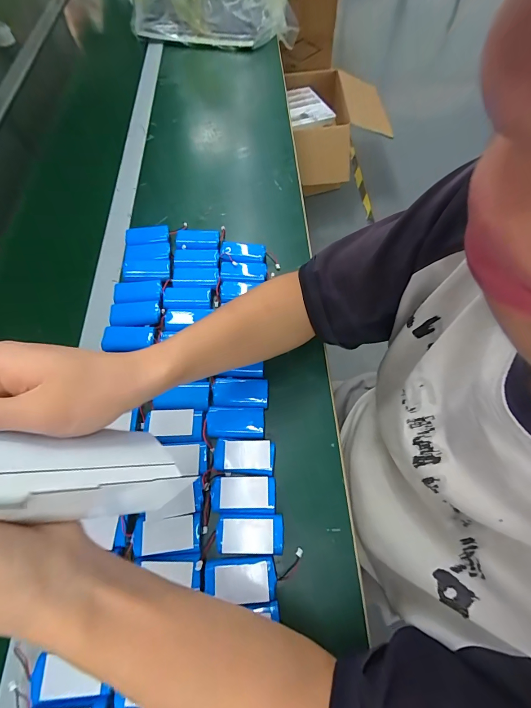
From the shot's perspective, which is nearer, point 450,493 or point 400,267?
point 450,493

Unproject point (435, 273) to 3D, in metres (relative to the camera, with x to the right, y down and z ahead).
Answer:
(0.142, -0.068, 0.275)

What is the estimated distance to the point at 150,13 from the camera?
804mm

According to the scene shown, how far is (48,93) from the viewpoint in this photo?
0.851m

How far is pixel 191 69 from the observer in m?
0.772

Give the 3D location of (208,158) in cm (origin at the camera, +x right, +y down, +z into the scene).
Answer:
(-11.5, -39.4, 66.1)

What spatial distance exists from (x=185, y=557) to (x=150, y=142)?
711 millimetres

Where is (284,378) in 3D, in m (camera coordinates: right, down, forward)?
(0.024, 0.032, 0.425)

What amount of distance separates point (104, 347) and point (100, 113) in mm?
1039

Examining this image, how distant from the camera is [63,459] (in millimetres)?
194

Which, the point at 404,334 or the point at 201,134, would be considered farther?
the point at 201,134

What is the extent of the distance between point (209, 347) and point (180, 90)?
0.733 meters

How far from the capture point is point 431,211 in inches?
10.47

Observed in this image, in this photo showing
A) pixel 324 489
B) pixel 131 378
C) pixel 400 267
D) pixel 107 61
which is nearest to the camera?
pixel 131 378

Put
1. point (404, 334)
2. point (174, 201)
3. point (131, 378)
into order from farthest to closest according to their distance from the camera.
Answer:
point (174, 201) → point (404, 334) → point (131, 378)

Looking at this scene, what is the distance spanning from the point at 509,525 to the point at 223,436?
0.269 m

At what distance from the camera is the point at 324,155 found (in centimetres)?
133.2

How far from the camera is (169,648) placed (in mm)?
196

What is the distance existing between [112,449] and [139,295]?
11.66 inches

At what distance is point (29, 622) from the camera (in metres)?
0.158

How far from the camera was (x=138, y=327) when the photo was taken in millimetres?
446

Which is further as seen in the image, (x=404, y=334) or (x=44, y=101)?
(x=44, y=101)

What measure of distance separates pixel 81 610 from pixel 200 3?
1085 mm
